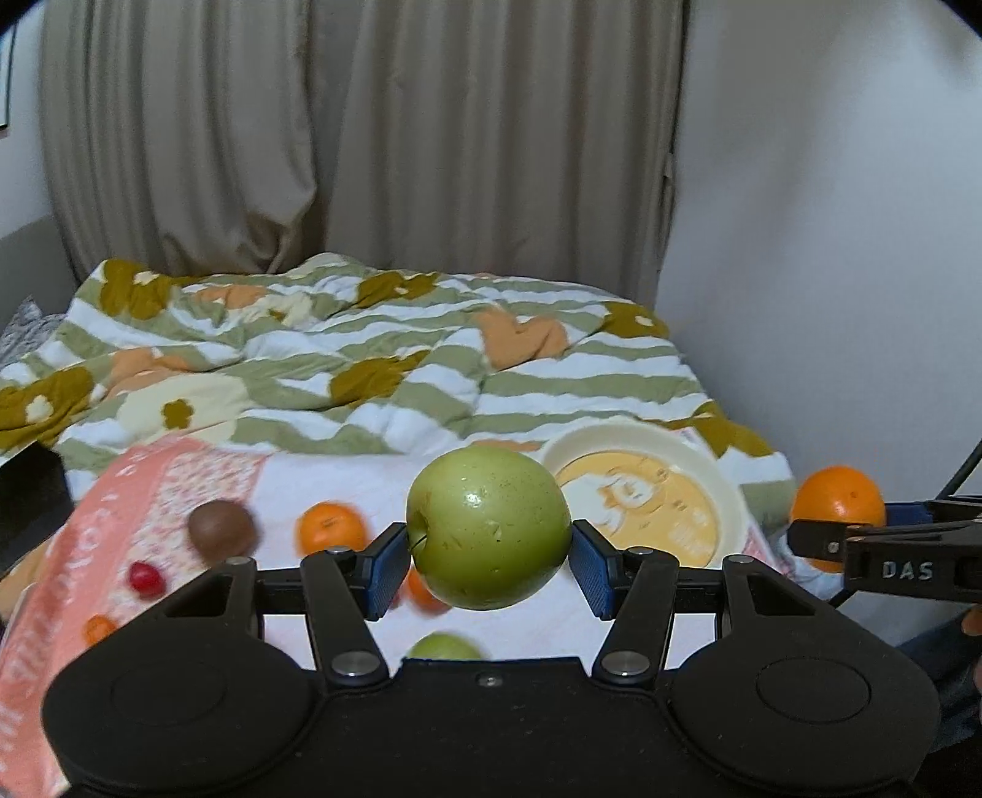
Side to side, the width of the green apple is about 5 centimetres.
In terms of distance to the camera, between the green apple and the orange the larger belongs to the orange.
The brown kiwi sits 31 centimetres from the camera.
